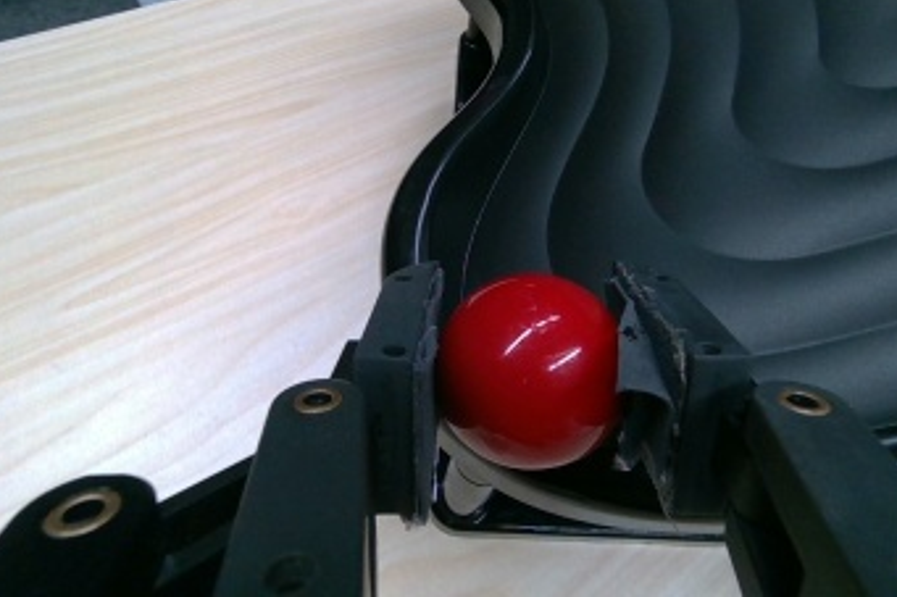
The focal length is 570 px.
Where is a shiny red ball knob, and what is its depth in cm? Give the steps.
Location: (530, 369)
Edges: (528, 274), (528, 469)
Apparent span = 469 - 274 = 195 px
Physical span ~ 3.2 cm
Depth = focal length * physical span / apparent span = 570 * 3.2 / 195 = 9.4 cm
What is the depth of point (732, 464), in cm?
7.5
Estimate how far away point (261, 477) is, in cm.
5.8
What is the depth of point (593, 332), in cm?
9.2
